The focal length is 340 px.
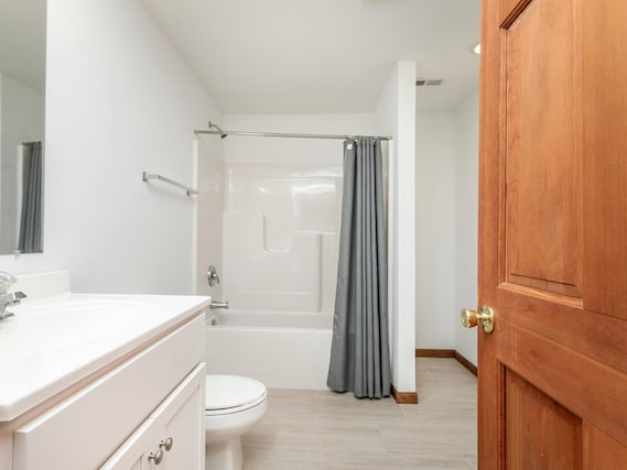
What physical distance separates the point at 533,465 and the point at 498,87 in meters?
0.84

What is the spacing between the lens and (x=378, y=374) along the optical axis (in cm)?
234

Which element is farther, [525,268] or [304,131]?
[304,131]

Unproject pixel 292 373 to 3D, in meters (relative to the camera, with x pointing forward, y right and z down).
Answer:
(2.46, -0.15, 1.00)

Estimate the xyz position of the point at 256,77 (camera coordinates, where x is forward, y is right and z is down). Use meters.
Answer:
(2.59, -0.44, -1.20)

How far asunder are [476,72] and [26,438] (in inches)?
118

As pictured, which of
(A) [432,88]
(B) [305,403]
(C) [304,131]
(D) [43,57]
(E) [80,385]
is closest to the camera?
(E) [80,385]

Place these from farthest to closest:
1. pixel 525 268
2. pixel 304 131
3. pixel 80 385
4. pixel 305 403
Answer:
pixel 304 131, pixel 305 403, pixel 525 268, pixel 80 385

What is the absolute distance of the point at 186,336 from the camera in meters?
0.97

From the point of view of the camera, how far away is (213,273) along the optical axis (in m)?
2.83

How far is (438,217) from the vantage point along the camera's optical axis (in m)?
3.23

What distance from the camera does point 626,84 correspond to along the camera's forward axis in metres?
0.49

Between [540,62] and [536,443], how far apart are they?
0.76m

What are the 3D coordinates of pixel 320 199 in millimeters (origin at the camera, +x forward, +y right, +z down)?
(3358, 61, -346)

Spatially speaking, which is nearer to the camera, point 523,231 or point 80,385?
point 80,385

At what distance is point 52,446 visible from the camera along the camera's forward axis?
46 centimetres

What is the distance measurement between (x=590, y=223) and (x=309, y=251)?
2785 millimetres

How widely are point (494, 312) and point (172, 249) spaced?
1840 millimetres

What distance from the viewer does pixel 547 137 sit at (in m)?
0.68

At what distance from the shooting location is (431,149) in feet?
10.6

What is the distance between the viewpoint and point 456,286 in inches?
125

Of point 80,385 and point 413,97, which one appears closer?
point 80,385

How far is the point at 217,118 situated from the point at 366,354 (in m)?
2.38
